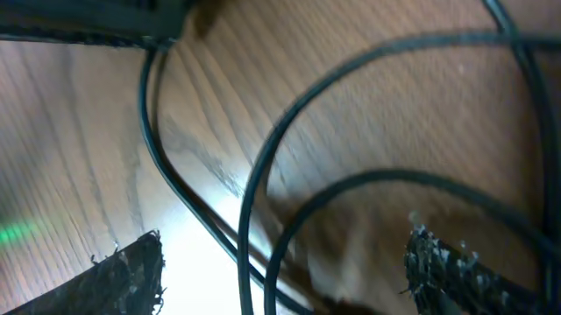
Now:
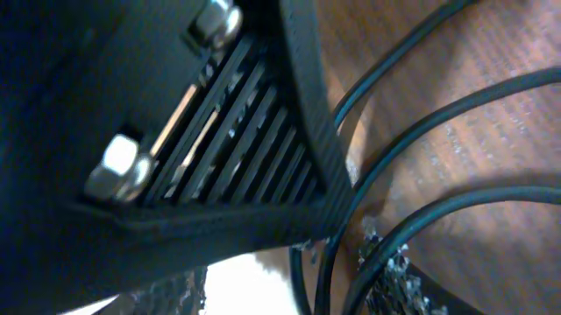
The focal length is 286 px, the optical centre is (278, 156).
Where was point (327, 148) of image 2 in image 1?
moved
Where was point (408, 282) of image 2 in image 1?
on the gripper
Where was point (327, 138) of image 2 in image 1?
moved
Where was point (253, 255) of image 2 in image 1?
[181, 226]
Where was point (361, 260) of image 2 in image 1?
on the gripper
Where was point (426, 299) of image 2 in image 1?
on the gripper
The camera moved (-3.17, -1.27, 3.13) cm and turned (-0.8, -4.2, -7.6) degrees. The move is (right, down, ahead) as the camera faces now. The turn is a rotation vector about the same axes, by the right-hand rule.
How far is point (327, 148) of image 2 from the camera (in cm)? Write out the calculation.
In image 1: it moved, so can't triangulate
Estimated depth ≈ 6.4 cm
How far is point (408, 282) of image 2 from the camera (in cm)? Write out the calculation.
In image 1: it moves with the camera, so can't triangulate
Estimated depth ≈ 6.2 cm
